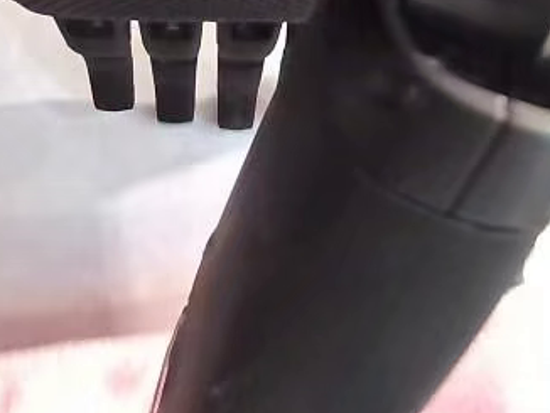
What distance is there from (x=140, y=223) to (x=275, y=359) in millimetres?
168

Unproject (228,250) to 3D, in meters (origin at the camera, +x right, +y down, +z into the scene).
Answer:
(-0.007, 0.007, 0.075)

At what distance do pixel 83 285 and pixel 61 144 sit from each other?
0.07 meters

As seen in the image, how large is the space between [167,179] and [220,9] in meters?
0.14

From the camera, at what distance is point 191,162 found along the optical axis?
0.743 ft

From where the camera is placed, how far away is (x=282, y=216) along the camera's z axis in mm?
64

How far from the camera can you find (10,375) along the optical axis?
6.59 inches

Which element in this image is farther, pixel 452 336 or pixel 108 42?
pixel 108 42

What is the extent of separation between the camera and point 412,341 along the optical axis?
0.07m

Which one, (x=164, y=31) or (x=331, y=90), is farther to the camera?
(x=164, y=31)

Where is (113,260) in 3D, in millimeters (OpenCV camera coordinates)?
(-74, 25, 228)

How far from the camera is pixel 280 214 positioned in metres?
0.07

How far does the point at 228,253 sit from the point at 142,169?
0.16m

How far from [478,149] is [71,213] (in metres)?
0.20

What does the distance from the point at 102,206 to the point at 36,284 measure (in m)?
0.05

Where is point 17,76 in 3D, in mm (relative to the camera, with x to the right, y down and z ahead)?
(-105, -52, 192)

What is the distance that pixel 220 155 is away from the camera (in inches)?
9.04

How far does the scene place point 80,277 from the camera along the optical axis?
8.87 inches

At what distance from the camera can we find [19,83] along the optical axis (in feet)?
0.64

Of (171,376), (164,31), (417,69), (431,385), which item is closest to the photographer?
(417,69)

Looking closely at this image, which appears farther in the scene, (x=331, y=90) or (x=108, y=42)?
(x=108, y=42)

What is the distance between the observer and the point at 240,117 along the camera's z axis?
21.3 cm

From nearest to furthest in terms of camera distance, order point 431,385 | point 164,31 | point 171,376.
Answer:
1. point 431,385
2. point 171,376
3. point 164,31
